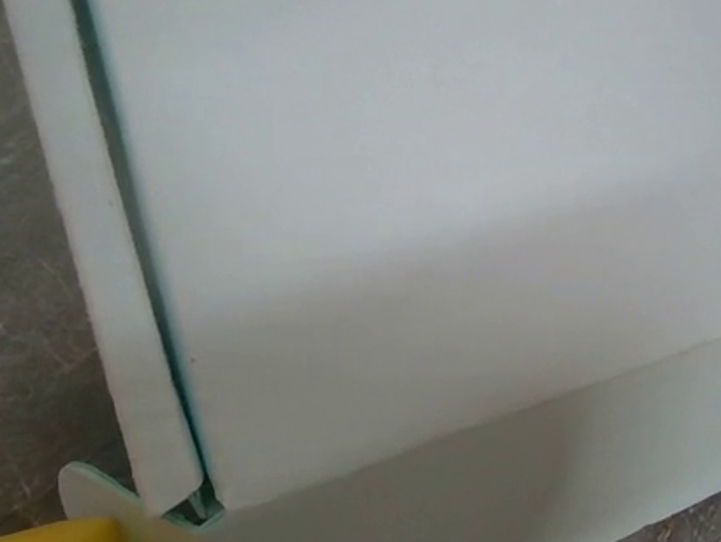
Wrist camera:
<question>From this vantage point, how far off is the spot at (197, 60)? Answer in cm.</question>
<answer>8.2</answer>
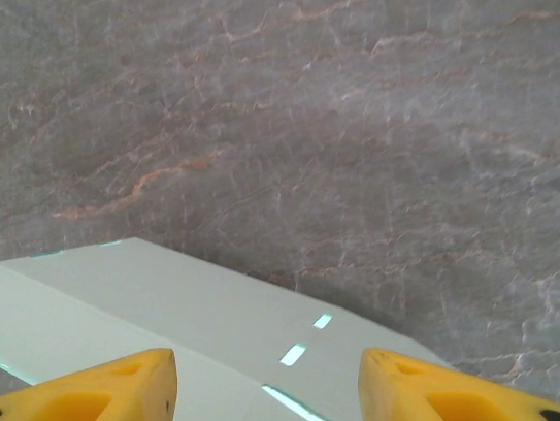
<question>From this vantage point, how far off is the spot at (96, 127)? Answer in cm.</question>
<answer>36.1</answer>
